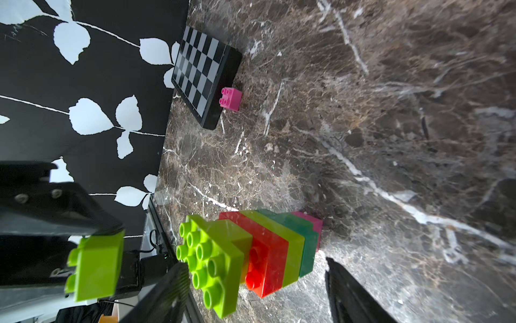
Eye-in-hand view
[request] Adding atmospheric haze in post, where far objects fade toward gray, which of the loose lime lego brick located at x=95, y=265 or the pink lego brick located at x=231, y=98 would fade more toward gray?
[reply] the pink lego brick
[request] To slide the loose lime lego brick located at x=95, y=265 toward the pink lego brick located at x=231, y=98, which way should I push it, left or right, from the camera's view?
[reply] right
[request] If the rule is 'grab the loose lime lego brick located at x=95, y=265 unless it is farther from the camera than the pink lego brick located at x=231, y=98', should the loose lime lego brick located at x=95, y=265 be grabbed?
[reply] yes
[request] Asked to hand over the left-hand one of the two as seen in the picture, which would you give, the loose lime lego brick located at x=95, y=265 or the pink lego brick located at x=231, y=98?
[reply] the loose lime lego brick
